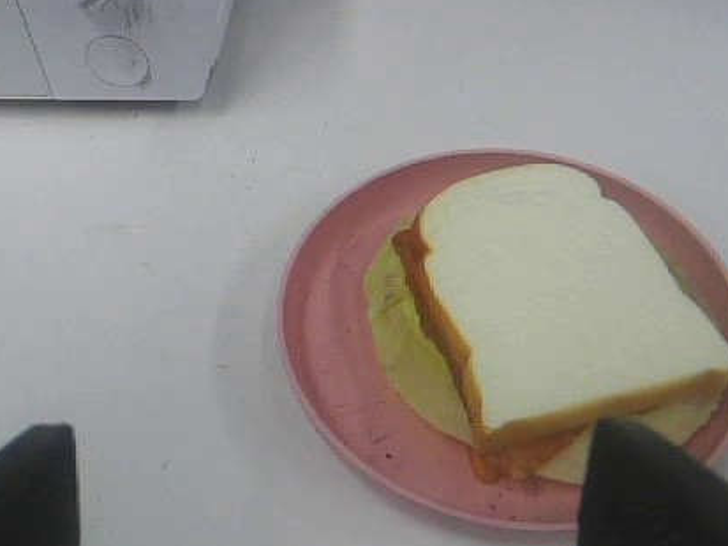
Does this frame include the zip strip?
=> No.
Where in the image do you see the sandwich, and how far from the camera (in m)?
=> (559,310), 0.375 meters
